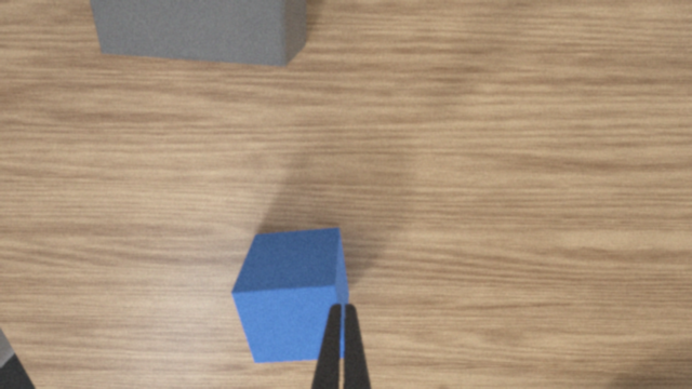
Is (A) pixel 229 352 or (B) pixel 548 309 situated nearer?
(B) pixel 548 309

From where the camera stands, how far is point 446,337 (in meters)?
0.212

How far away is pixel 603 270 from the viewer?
0.187 m

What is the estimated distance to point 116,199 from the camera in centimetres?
17.5

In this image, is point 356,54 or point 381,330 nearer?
point 356,54

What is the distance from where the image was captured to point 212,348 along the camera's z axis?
0.724ft

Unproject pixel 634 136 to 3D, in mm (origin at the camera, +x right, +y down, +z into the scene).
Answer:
(117, -24, 155)

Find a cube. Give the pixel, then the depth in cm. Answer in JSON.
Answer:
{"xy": [290, 293], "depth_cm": 14.6}

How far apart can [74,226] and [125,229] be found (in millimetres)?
25

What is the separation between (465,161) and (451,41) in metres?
0.049

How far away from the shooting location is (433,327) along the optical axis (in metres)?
0.209

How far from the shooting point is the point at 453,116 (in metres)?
0.153

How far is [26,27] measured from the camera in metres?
0.141

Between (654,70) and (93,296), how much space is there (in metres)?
0.277

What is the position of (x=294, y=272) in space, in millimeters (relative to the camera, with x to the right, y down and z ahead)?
(-21, 31, 153)

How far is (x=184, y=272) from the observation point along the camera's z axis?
0.639ft

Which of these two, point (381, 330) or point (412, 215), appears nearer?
point (412, 215)

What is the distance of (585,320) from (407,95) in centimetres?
15.8
